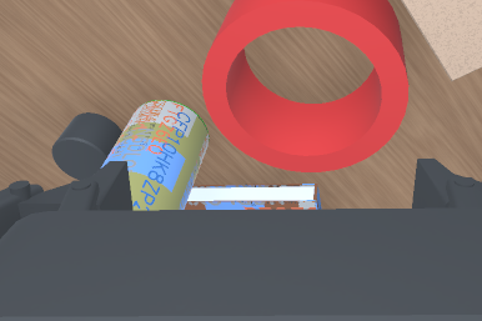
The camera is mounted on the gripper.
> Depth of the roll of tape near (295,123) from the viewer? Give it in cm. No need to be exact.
28 cm
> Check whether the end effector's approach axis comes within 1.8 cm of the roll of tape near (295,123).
nope
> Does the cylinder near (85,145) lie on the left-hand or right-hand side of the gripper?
left
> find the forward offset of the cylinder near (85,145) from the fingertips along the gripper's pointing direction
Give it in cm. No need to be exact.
16 cm
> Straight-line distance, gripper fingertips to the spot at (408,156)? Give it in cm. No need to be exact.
19 cm
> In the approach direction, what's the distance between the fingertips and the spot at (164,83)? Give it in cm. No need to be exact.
17 cm
